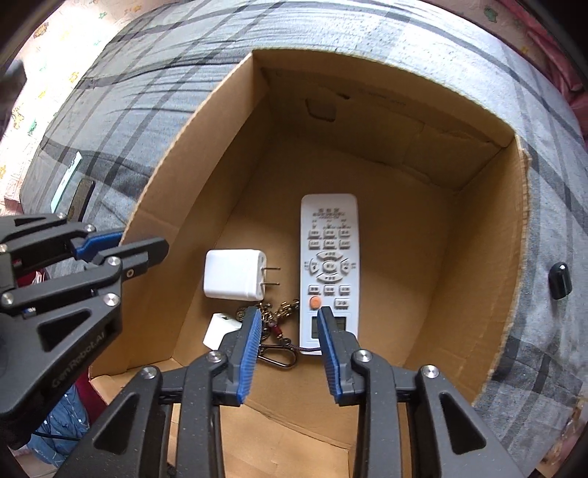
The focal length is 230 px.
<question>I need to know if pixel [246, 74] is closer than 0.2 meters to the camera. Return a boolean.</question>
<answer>true</answer>
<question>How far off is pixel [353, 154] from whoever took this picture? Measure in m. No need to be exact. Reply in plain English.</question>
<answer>Pixel [353, 154] sits 0.21 meters from the camera.</answer>
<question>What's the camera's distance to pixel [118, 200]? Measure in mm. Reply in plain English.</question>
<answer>The camera is separated from pixel [118, 200] by 263 millimeters.</answer>
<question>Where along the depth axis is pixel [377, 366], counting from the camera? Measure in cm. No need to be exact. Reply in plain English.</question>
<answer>From where the picture was taken, pixel [377, 366] is about 7 centimeters away.</answer>
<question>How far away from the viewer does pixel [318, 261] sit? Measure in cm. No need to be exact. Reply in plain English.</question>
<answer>Pixel [318, 261] is at a depth of 18 centimeters.</answer>
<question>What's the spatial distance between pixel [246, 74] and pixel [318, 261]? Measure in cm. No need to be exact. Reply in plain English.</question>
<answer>A straight line from pixel [246, 74] to pixel [318, 261] would be 16 centimeters long.</answer>
